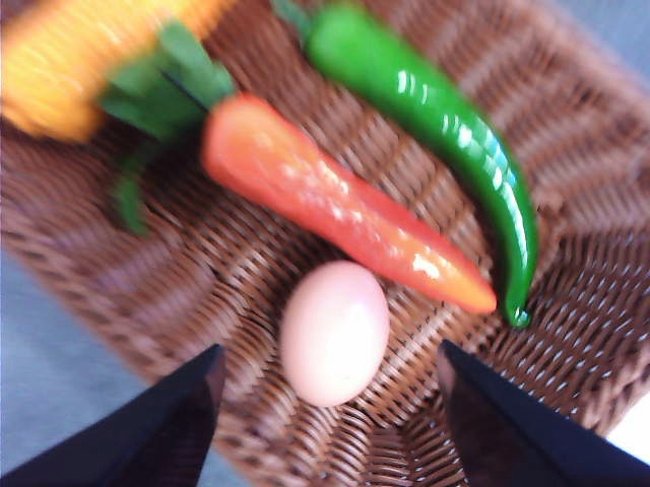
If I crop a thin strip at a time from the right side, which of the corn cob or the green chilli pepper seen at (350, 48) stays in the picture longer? the corn cob
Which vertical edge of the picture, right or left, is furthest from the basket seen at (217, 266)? right
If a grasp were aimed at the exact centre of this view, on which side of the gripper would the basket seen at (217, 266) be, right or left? left
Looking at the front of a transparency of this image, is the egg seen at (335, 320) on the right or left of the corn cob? right
